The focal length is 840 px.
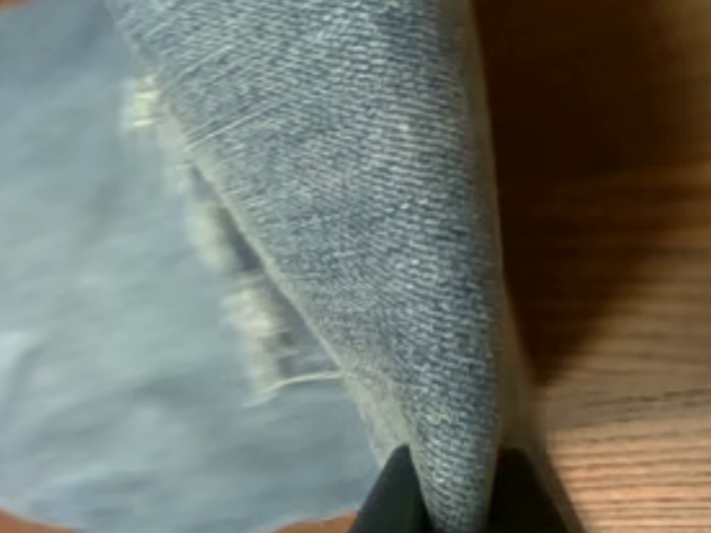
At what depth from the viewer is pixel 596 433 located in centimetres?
27.2

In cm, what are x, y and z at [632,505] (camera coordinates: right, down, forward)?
(9.1, 7.8, 27.2)

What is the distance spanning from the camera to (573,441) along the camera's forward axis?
277 mm

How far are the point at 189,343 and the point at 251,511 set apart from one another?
7.4 cm

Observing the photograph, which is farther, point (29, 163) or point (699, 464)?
point (29, 163)

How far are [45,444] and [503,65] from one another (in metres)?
0.274

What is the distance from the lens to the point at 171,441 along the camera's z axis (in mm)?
363

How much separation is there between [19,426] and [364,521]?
36.9cm

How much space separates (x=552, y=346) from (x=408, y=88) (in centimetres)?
19.1

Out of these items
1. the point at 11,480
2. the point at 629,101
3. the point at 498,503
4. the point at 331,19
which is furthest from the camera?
the point at 11,480

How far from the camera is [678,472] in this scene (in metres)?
0.260

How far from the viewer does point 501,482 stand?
0.081 meters

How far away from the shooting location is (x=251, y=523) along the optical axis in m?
0.362

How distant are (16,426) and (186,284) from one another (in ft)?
0.426

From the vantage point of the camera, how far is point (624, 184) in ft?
0.807

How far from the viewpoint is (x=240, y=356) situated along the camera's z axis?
1.093 ft

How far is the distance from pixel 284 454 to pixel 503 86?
0.169 m

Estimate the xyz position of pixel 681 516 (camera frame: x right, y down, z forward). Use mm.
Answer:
(104, 80, 263)

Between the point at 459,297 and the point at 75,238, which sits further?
the point at 75,238

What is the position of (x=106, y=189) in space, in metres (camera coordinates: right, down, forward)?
(-0.100, -0.032, 0.353)

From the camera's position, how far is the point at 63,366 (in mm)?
382

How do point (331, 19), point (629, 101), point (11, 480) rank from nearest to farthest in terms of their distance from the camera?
point (331, 19), point (629, 101), point (11, 480)

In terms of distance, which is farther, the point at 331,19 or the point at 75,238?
the point at 75,238
